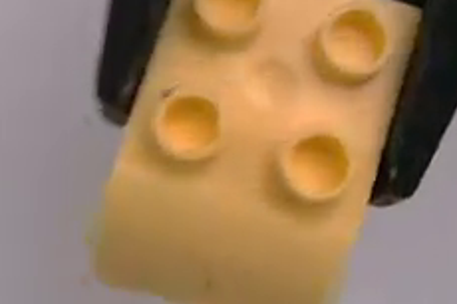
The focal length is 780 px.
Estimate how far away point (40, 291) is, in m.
0.269
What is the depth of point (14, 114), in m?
0.306
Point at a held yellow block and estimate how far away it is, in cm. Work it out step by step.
Position in the image: (247, 138)
Endpoints: (136, 102), (373, 183)
Apparent span = sqrt((373 - 136)^2 + (183 - 102)^2) = 250 px
True span: about 3.0 cm
Distance = focal length * true span / apparent span = 780 * 3.0 / 250 = 9.4 cm
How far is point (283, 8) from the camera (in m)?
0.098
